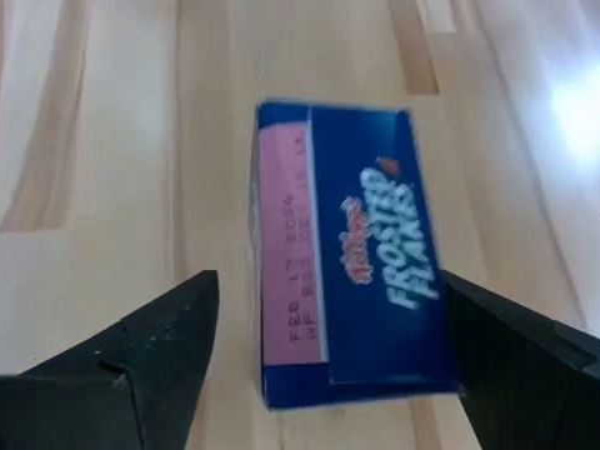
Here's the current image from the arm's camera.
Query: The blue cereal box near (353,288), left or right of the fingertips, and how much? [centimetres]
Result: 0.2 cm right
Query: Does pointing the jaws straight at the blue cereal box require an upward or a downward shift in the gripper camera image?
Result: Up
